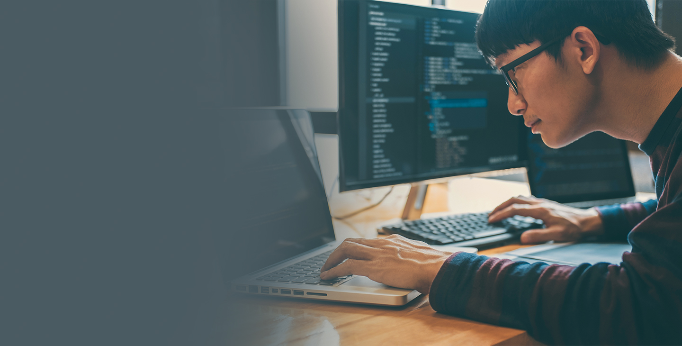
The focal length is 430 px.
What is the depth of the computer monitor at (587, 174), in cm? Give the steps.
Edges: (527, 171), (631, 171)
True size: about 28.3 cm
Apparent size = 631 - 527 = 104 px
Distance = focal length * true size / apparent size = 430 * 28.3 / 104 = 117.0 cm
